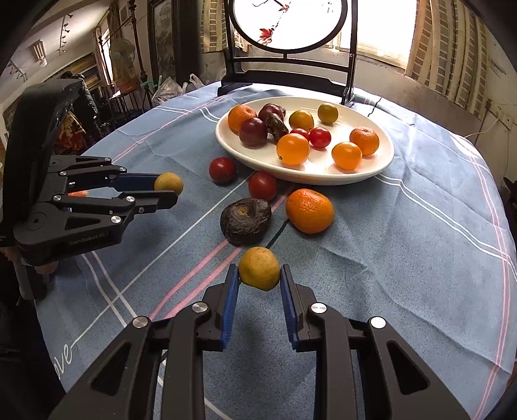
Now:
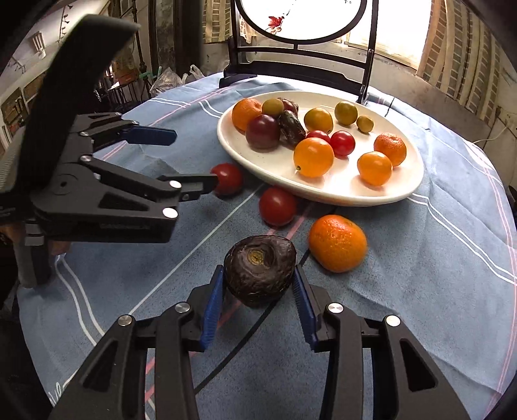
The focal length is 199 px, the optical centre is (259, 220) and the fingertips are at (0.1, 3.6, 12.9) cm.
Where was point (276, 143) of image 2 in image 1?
[264, 140]
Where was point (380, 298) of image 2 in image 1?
[349, 254]
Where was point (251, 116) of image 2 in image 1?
[243, 119]
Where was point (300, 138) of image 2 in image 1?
[282, 135]
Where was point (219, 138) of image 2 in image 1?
[217, 137]
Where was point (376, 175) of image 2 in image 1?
[346, 160]
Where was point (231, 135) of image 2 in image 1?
[227, 135]
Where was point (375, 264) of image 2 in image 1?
[344, 228]
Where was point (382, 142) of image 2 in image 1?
[355, 134]
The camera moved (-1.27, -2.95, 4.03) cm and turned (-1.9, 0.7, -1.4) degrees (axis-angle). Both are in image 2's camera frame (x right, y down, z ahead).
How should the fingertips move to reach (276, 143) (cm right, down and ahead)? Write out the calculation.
In image 1: (264, 140)
Lens distortion: too large to triangulate
Estimated depth ≈ 20.8 cm
Right of the camera ≈ 1.8 cm
Down from the camera ≈ -8.5 cm
Offset = (right, down, depth) - fingertips = (1.8, -8.5, 20.8) - (0.1, 3.6, 12.9) = (1.7, -12.1, 7.9) cm
Between the fingers? no
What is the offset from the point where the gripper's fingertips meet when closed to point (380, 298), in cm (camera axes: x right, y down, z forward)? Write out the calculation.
In image 1: (349, 254)
Lens distortion: too large to triangulate
Estimated depth ≈ 11.3 cm
Right of the camera ≈ 8.5 cm
Down from the camera ≈ 5.5 cm
Offset = (right, down, depth) - fingertips = (8.5, 5.5, 11.3) - (0.1, 3.6, 12.9) = (8.4, 1.9, -1.6) cm
Between the fingers? no
